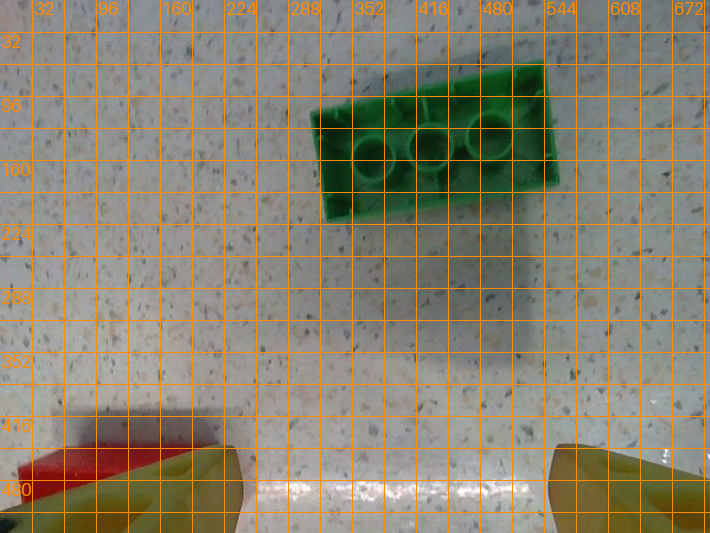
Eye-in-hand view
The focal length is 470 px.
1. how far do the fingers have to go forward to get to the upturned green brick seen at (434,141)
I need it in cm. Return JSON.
{"estimate_cm": 7.9}
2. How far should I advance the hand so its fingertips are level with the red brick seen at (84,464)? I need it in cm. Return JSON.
{"estimate_cm": 4.8}
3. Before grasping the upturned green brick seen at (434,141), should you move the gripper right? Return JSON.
{"estimate": true}
